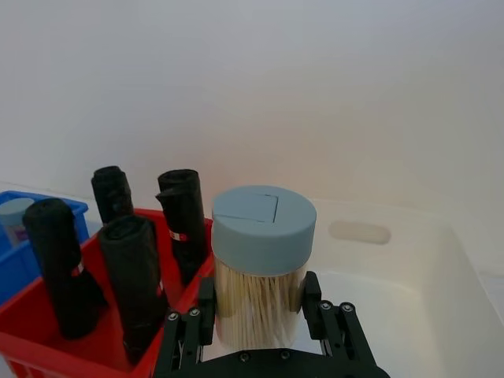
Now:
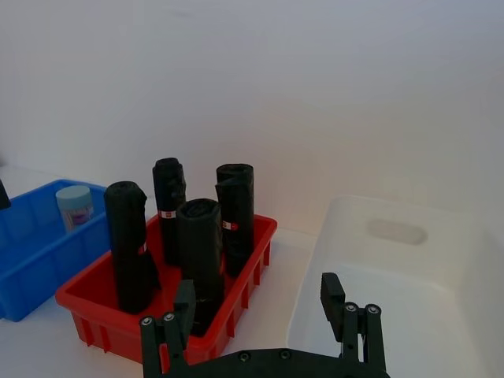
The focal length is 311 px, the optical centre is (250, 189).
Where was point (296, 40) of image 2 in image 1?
[243, 31]
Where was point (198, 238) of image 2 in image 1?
[123, 261]
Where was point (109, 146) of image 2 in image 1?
[62, 151]
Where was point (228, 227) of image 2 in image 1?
[177, 237]
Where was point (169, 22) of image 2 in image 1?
[108, 15]
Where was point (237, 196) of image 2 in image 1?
[181, 206]
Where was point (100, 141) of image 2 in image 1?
[53, 146]
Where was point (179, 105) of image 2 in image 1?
[129, 106]
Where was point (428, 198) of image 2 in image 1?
[391, 194]
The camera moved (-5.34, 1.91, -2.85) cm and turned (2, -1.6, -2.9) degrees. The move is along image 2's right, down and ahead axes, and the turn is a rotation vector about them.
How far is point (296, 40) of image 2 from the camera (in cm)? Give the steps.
Same point in image 1: (243, 31)
Lens distortion: small
Without the rotation = (243, 31) rotated by (-2, 1.6, 2.9) degrees = (259, 44)
Parallax in x = 259 − 296 = -37 px
Pixels from centre = 259 − 250 = 9 px
Depth = (focal length × move right − pixels from centre × move ahead) ÷ parallax = (311 × (-5.34) − 9 × (-2.85)) ÷ (-37) = (-1660.74 − (-25.65)) ÷ (-37) = -1635.09 ÷ (-37) = 44.2 cm
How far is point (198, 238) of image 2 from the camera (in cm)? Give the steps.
Same point in image 1: (123, 261)
Lens distortion: small
Without the rotation = (123, 261) rotated by (-2, 1.6, 2.9) degrees = (128, 265)
Parallax in x = 128 − 198 = -70 px
Pixels from centre = 128 − 250 = -122 px
Depth = (focal length × move right − pixels from centre × move ahead) ÷ parallax = (311 × (-5.34) − (-122) × (-2.85)) ÷ (-70) = (-1660.74 − 347.7) ÷ (-70) = -2008.44 ÷ (-70) = 28.7 cm
